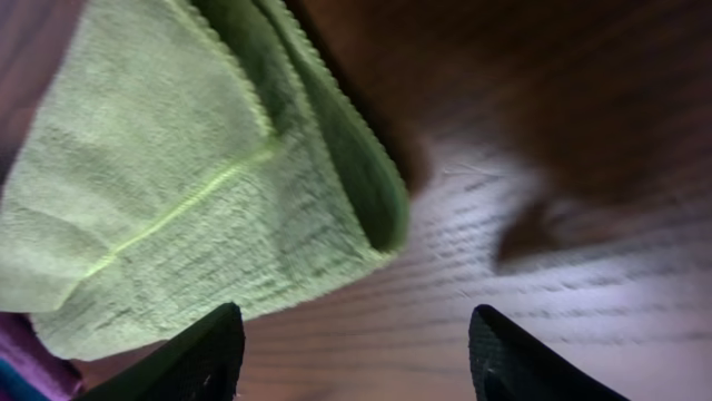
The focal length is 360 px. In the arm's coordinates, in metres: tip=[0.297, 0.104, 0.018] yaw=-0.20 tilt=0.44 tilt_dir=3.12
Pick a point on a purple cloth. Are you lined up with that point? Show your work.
Purple cloth: pixel (46, 371)
Going straight down, the gripper lands at: (393, 262)
Error right in the picture ~ -0.362 m
Error up in the picture ~ -0.259 m
Picture right, in the arm's axes = (cos(yaw), sin(yaw)) = (cos(-0.20), sin(-0.20)) = (0.980, -0.199)
Picture up, in the arm's axes = (-sin(yaw), cos(yaw)) = (0.199, 0.980)
Move = error right * picture right + error up * picture up = -0.362 * (0.980, -0.199) + (-0.259) * (0.199, 0.980) = (-0.406, -0.182) m
Target = tip + move = (0.297, 0.104) + (-0.406, -0.182) = (-0.109, -0.078) m
Distance to move = sqrt((-0.406)**2 + (-0.182)**2) = 0.445 m
Lined up (within 0.02 m)? 0.445 >= 0.02, so no
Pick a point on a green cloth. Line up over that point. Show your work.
Green cloth: pixel (206, 194)
Going straight down, the gripper lands at: (393, 262)
Error right in the picture ~ -0.066 m
Error up in the picture ~ 0.016 m
Picture right, in the arm's axes = (cos(yaw), sin(yaw)) = (cos(-0.20), sin(-0.20)) = (0.980, -0.199)
Picture up, in the arm's axes = (-sin(yaw), cos(yaw)) = (0.199, 0.980)
Move = error right * picture right + error up * picture up = -0.066 * (0.980, -0.199) + 0.016 * (0.199, 0.980) = (-0.061, 0.029) m
Target = tip + move = (0.297, 0.104) + (-0.061, 0.029) = (0.236, 0.133) m
Distance to move = sqrt((-0.061)**2 + 0.029**2) = 0.068 m
Lined up before the move (within 0.02 m)? 0.068 >= 0.02, so no
